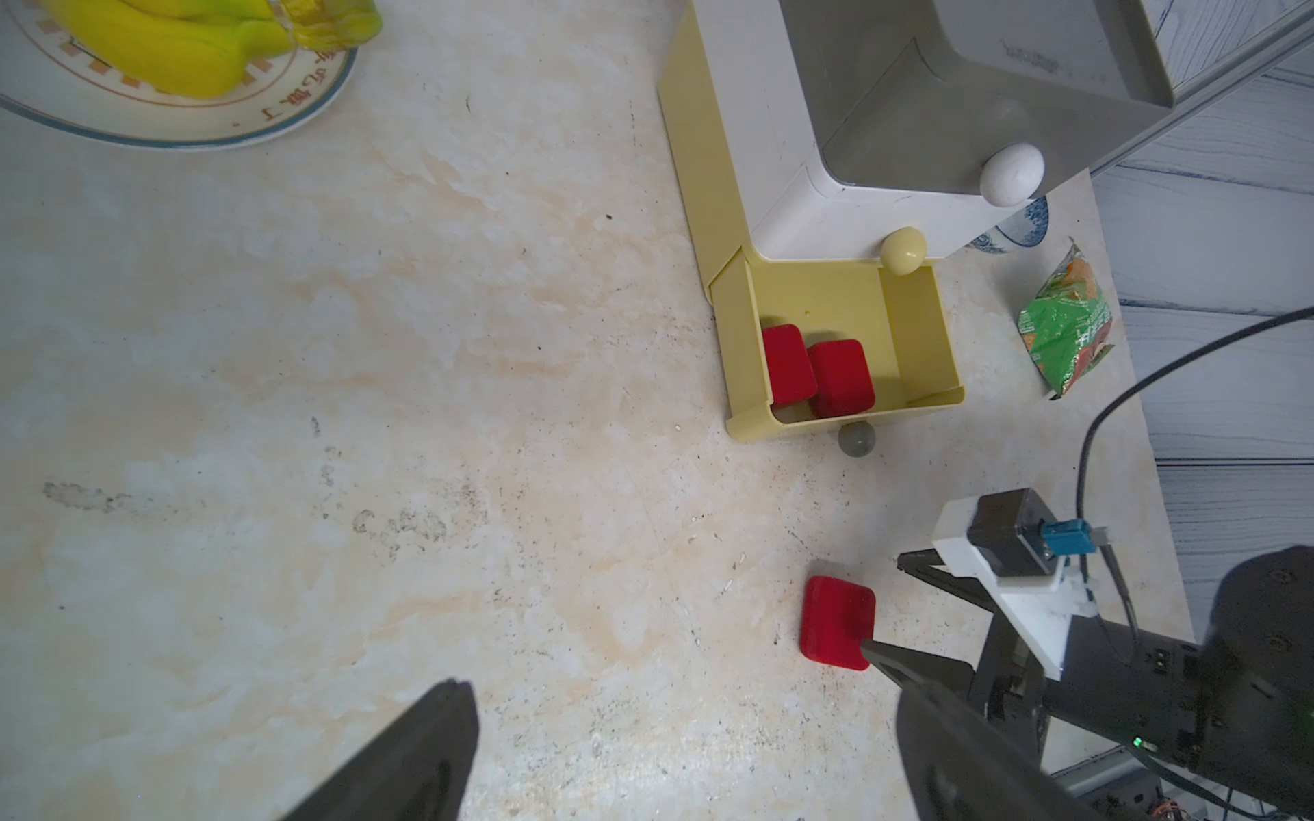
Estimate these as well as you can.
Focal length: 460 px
For my lab report, what is the width of the red box seen at (837,603)?
0.05 m
Which sits closer to the camera, the red box seen at (837,603) or the white knob seen at (1015,169), in this frame?
The nearer one is the white knob.
